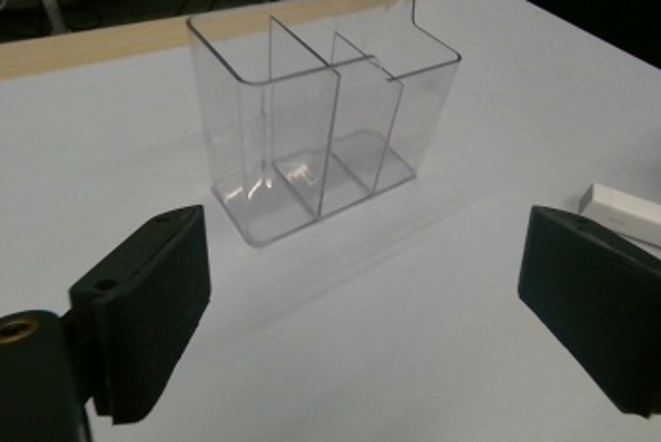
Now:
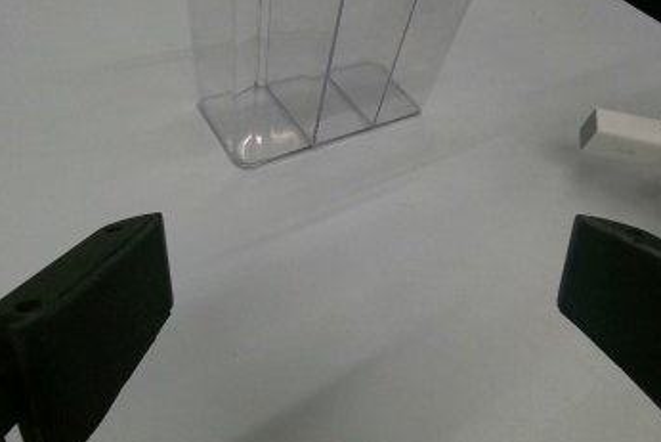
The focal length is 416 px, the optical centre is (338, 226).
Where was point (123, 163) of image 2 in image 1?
hidden
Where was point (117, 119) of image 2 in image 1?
[141, 209]
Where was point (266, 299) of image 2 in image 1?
[284, 374]
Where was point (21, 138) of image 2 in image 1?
[59, 236]
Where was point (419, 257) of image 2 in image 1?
[422, 321]
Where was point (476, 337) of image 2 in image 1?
[480, 397]
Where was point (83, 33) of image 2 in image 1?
[106, 128]
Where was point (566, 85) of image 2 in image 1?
[553, 133]
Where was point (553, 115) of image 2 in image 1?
[542, 165]
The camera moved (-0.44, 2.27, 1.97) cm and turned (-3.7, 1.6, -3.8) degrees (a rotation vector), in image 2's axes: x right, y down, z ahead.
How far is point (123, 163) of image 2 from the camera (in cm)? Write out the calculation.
Same point in image 1: hidden, so can't triangulate
Depth by eye ≈ 19.7 cm
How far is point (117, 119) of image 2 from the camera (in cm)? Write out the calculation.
Same point in image 1: (141, 209)
Lens distortion: small
Corrected for the turn = (141, 209) rotated by (3.7, -1.6, 3.8) degrees = (128, 168)
Shift in y = 168 − 119 = 49 px
Pixels from centre = 168 − 226 = -58 px
Depth = (focal length × move down − pixels from centre × move ahead) ÷ shift = (416 × 2.27 − (-58) × 1.97) ÷ 49 = (944.32 − (-114.26)) ÷ 49 = 1058.58 ÷ 49 = 21.6 cm
